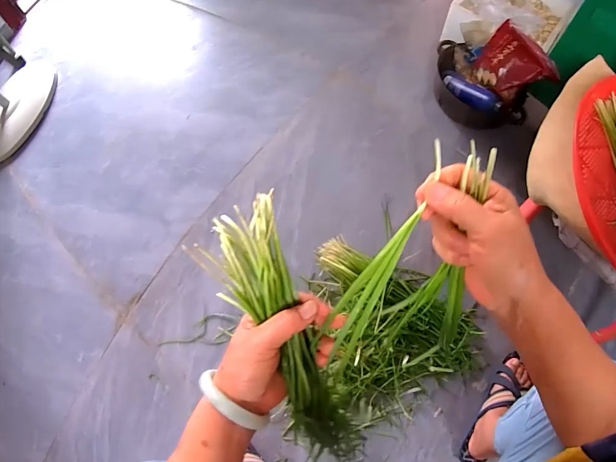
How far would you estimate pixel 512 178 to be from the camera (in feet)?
2.582

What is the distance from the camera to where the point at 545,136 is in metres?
0.488

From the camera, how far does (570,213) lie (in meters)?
0.424

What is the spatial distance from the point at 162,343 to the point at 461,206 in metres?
0.703

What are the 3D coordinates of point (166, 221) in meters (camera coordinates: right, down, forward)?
(-0.322, -0.027, 0.824)

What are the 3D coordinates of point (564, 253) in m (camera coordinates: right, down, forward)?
(0.598, 0.037, 0.740)

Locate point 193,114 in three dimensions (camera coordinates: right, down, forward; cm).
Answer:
(-29.7, -30.5, 91.7)

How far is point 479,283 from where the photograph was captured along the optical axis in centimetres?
27.6

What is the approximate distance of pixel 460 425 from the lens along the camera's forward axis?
669 millimetres

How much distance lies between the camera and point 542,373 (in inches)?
10.13

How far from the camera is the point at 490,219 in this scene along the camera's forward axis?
0.803 ft

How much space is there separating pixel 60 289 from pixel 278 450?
656 mm

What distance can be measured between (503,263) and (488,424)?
514 millimetres

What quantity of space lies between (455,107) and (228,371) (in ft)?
2.616

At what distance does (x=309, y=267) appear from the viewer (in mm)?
792

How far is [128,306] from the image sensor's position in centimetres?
78.0
